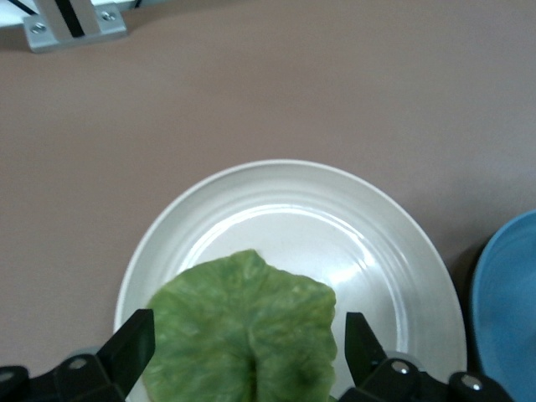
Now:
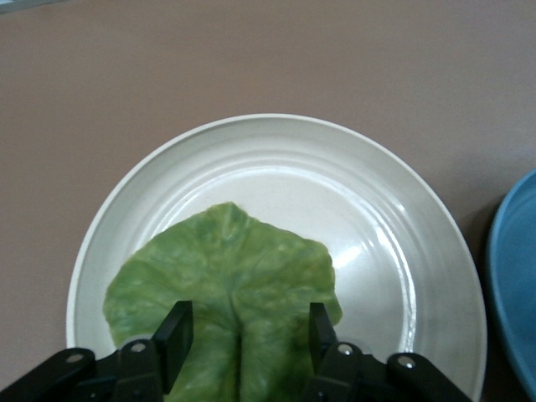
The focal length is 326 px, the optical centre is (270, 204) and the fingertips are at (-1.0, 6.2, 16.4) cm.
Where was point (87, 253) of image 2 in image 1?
[130, 279]
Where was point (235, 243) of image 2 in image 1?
[254, 284]
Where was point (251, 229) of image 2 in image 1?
[269, 273]
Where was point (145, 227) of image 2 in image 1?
[175, 256]
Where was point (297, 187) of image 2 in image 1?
[308, 224]
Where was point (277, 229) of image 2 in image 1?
[292, 275]
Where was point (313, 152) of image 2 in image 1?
[323, 193]
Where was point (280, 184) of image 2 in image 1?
[293, 221]
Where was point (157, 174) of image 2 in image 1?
[188, 211]
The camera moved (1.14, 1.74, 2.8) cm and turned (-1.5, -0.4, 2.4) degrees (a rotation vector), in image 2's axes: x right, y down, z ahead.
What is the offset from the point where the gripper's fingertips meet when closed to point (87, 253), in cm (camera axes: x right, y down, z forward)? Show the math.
Same point in image 1: (130, 279)
Lens distortion: small
Without the rotation = (130, 279) rotated by (1.5, 0.4, -2.4) degrees = (137, 276)
Disparity in x = 137 - 87 = 50 px
Pixels from centre = 137 - 270 = -133 px
Depth = (focal length * move right - pixels from centre * move ahead) / disparity = (326 * 1.14 - (-133) * 2.8) / 50 = (371.64 - (-372.4)) / 50 = 744.04 / 50 = 14.9 cm
Right of the camera = (x - centre x) * depth / focal length = (87 - 270) * 14.9 / 326 = -8.4 cm
Down from the camera = (y - centre y) * depth / focal length = (253 - 204) * 14.9 / 326 = 2.2 cm
Offset = (right, down, depth) - fingertips = (-8.4, 2.2, 14.9) - (-1.0, 6.2, 16.4) = (-7.4, -4.0, -1.5) cm
Is that point where the fingertips would close? no
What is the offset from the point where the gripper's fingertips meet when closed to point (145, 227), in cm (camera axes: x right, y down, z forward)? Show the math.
Same point in image 1: (175, 256)
Lens distortion: small
Without the rotation = (175, 256) rotated by (1.5, 0.4, -2.4) degrees = (180, 251)
Disparity in x = 180 - 145 = 35 px
Pixels from centre = 180 - 270 = -90 px
Depth = (focal length * move right - pixels from centre * move ahead) / disparity = (326 * 1.14 - (-90) * 2.8) / 35 = (371.64 - (-252)) / 35 = 623.64 / 35 = 17.8 cm
Right of the camera = (x - centre x) * depth / focal length = (145 - 270) * 17.8 / 326 = -6.8 cm
Down from the camera = (y - centre y) * depth / focal length = (227 - 204) * 17.8 / 326 = 1.3 cm
Offset = (right, down, depth) - fingertips = (-6.8, 1.3, 17.8) - (-1.0, 6.2, 16.4) = (-5.8, -4.9, 1.4) cm
Is that point where the fingertips would close? no
